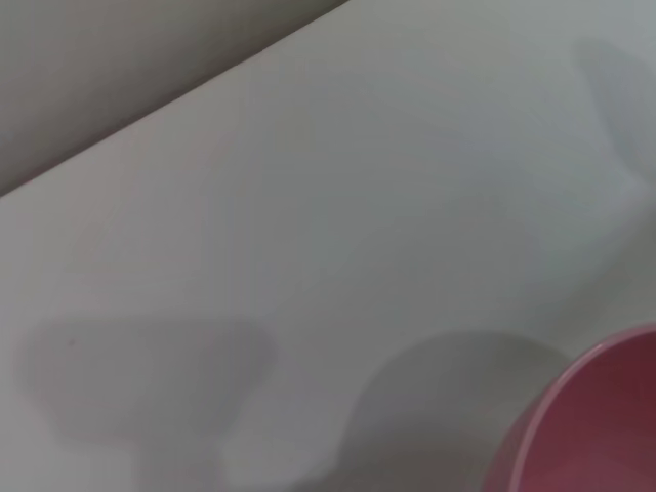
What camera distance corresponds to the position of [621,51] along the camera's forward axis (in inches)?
15.85

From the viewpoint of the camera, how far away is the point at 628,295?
0.313 m

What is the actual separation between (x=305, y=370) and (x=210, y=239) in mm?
81

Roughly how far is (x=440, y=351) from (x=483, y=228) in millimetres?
74

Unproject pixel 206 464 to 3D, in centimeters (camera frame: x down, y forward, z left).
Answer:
(8.8, 25.4, 4.6)

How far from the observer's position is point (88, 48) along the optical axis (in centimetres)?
31.6

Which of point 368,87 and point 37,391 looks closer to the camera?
point 37,391

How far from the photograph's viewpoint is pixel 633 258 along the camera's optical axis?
0.324m

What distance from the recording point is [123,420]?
0.852ft

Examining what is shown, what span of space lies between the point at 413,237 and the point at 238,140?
10.8 centimetres

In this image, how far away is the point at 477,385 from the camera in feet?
0.925

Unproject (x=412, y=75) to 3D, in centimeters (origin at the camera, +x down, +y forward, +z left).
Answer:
(-10.4, 37.5, -5.5)

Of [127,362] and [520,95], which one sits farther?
[520,95]

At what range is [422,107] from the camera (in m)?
0.363

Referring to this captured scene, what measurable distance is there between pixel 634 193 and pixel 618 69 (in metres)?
0.096

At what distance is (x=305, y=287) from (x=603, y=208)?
0.169 metres

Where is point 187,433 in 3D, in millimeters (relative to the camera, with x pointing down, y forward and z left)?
(76, 260, 55)

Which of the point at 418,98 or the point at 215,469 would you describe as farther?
the point at 418,98

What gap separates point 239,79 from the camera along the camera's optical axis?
1.189 feet

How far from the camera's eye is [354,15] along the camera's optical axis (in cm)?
39.8

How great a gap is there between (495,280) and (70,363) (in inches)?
7.89
